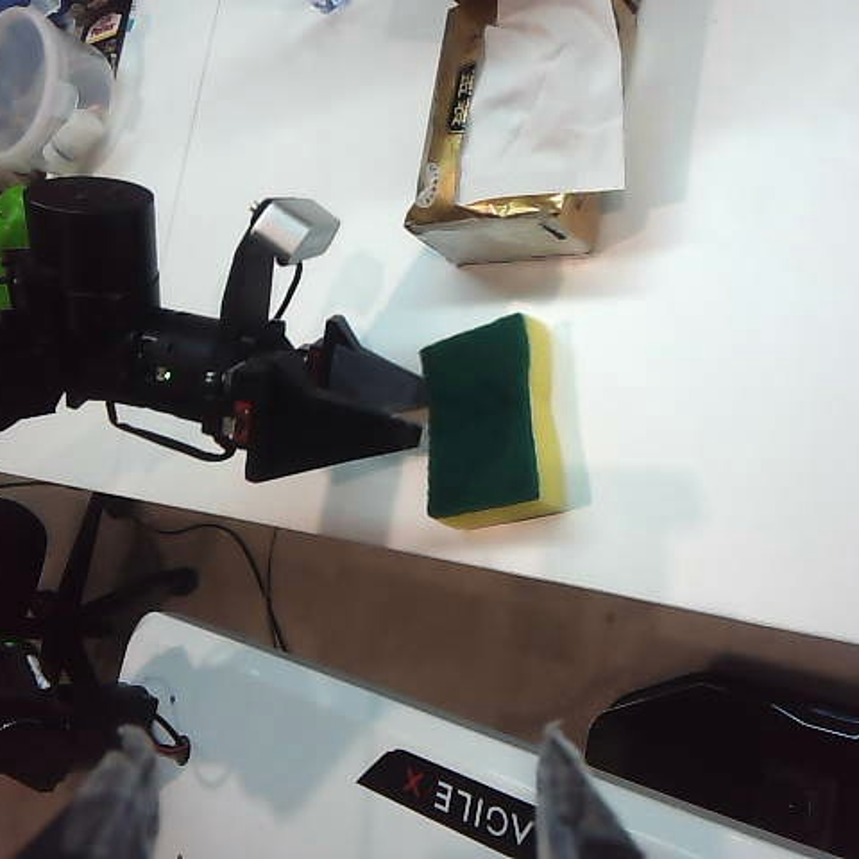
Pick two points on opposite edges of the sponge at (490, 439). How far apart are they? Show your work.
Actual span ~ 10.7 cm
Opposite edges: (480, 328), (498, 524)
Apparent span = sqrt((498 - 480)**2 + (524 - 328)**2) = 197 px
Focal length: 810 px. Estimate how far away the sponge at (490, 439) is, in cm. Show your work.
Distance = focal length * actual span / apparent span = 810 * 10.7 / 197 = 44.0 cm
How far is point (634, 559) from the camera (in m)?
0.391
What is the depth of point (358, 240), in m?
0.574
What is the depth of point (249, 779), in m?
0.534
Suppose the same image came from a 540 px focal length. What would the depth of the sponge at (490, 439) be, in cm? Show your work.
Distance = focal length * actual span / apparent span = 540 * 10.7 / 197 = 29.3 cm
